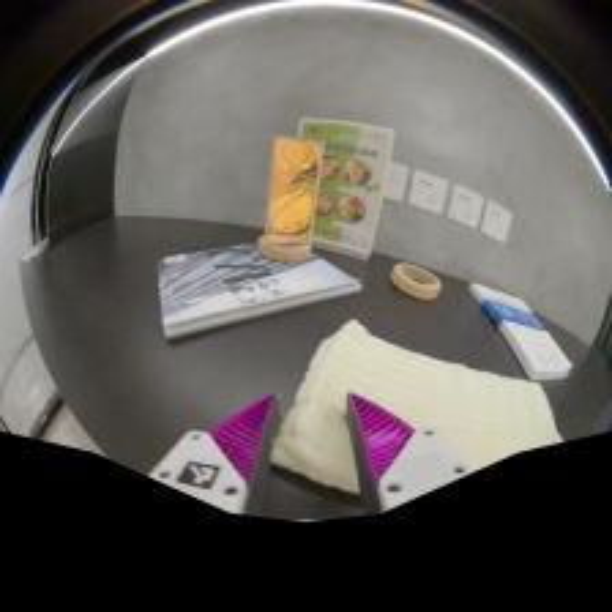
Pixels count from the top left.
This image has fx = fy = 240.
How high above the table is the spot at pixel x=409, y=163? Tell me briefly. It's 9.7in up.
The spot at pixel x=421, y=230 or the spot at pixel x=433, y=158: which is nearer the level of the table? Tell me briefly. The spot at pixel x=421, y=230 is lower.
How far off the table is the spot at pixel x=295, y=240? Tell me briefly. It's 1.9in up.
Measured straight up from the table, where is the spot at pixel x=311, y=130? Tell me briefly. Its height is 10.9in.
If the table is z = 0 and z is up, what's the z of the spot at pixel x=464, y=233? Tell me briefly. It's 4.9in up.
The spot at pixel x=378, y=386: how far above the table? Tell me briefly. It's 0.0in up.
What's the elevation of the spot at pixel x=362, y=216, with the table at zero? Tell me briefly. It's 3.7in up.
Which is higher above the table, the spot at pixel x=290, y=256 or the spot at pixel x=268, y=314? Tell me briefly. It's the spot at pixel x=290, y=256.
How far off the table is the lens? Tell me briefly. The camera is at 7.2in.
